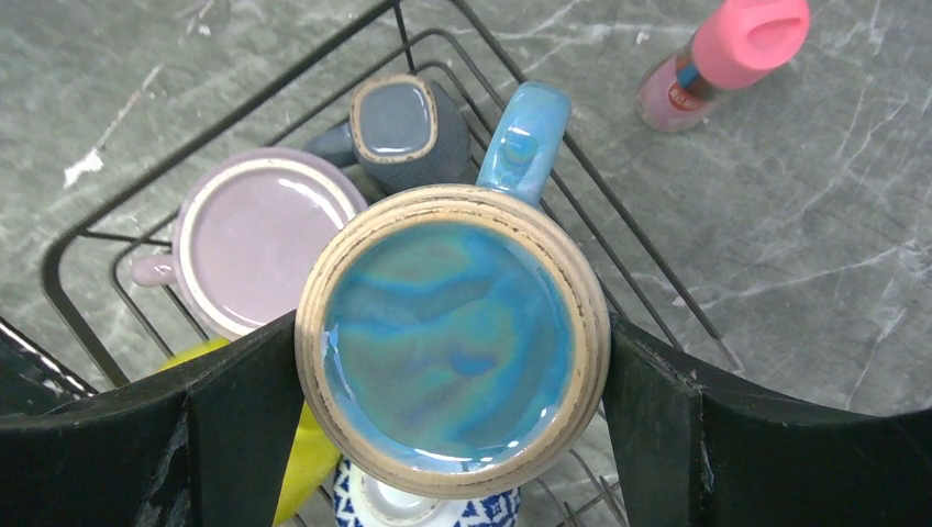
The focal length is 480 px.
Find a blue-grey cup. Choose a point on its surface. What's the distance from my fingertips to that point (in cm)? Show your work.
Where the fingertips would meet: at (456, 321), depth ≈ 14.9 cm
Blue-grey cup: at (402, 136), depth ≈ 23.1 cm
Ahead = object depth − fingertip depth = 23.1 − 14.9 = 8.2 cm
Right of the fingertips ≈ -2.9 cm
Down from the fingertips ≈ -7.9 cm
Distance = √(ahead² + right² + down²) = √(8.2² + (-2.9)² + (-7.9)²) = 11.7 cm
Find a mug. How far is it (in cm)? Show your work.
Position in the image: (451, 326)
Opposite edges: (295, 327), (594, 273)
Size in pixels = √((594 − 295)² + (327 − 273)²) = 304 px
True size ≈ 7.7 cm
Depth = focal length × true size ÷ size in pixels = 480 × 7.7 ÷ 304 = 12.2 cm
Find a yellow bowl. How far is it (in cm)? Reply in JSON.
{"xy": [315, 455], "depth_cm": 25.1}
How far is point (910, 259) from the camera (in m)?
0.353
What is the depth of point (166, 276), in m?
0.244
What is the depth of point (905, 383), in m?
0.354
